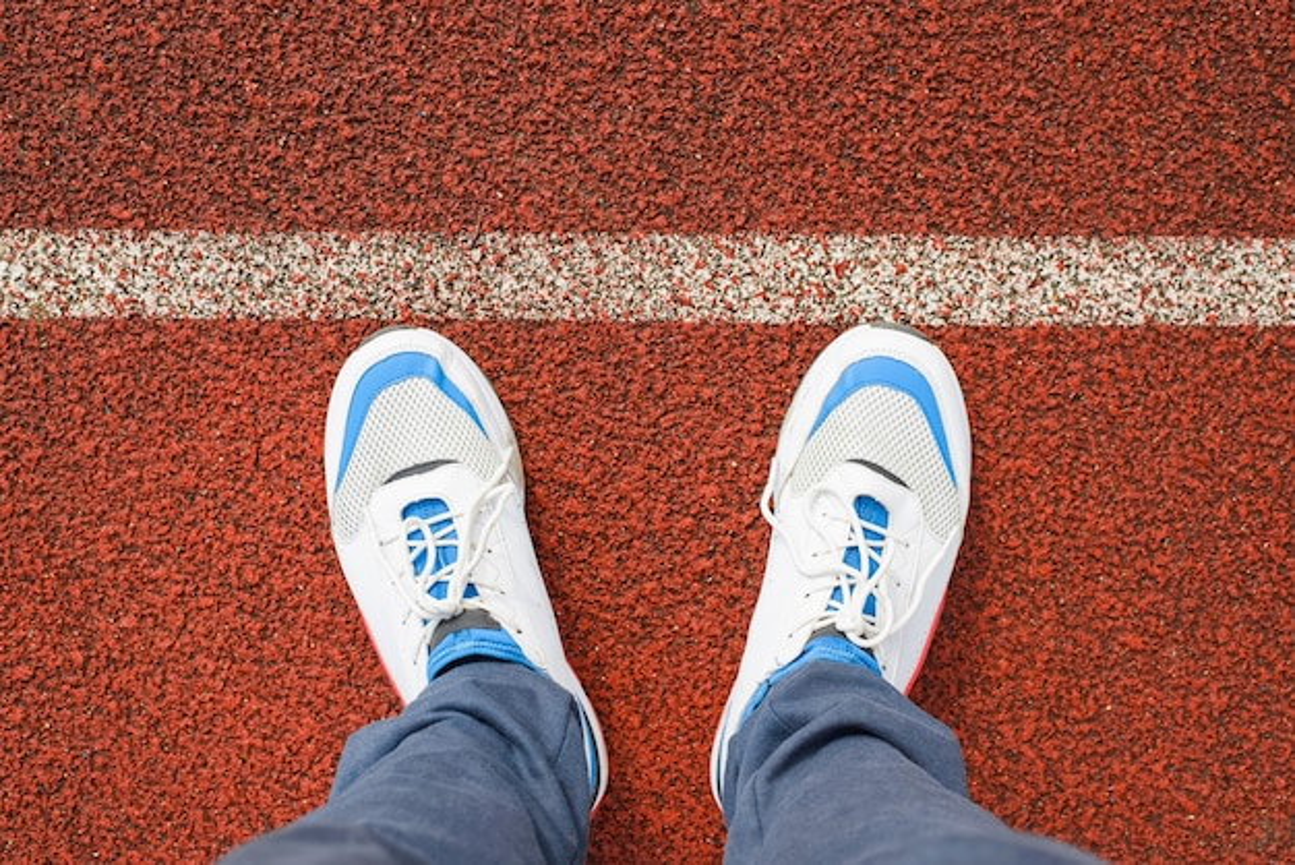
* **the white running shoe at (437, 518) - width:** 11.1 cm.
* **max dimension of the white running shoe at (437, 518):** 28.5 cm.
